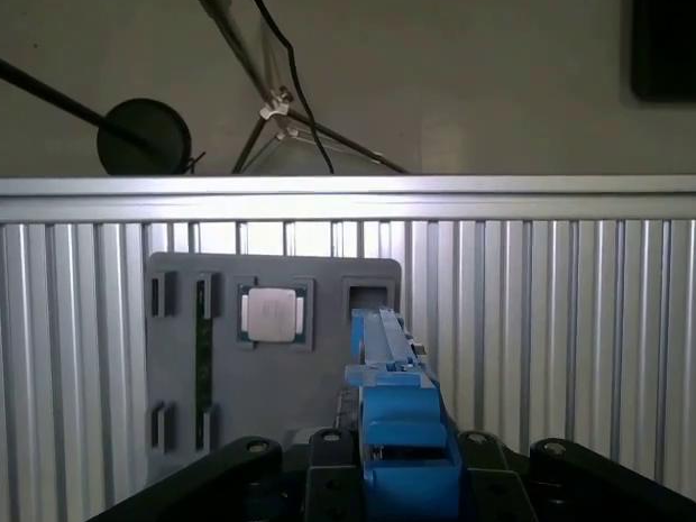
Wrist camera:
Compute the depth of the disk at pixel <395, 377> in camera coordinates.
12.7 cm.
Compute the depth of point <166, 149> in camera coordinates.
111.6 cm.
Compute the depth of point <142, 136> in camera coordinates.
112.9 cm.
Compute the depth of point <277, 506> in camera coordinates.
10.4 cm.
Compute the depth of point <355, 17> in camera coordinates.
116.6 cm.
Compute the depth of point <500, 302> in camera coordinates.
37.2 cm.
